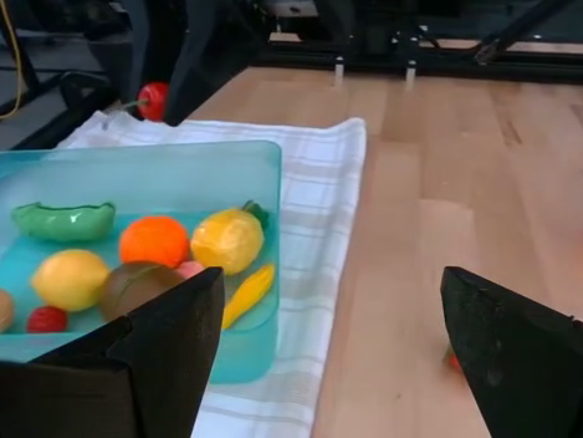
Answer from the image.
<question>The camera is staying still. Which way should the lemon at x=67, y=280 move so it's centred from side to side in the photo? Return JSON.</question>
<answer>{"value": "right"}</answer>
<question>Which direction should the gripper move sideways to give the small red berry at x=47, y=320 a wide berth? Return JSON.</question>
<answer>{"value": "right"}</answer>
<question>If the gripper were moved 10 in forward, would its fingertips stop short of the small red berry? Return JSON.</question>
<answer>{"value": false}</answer>
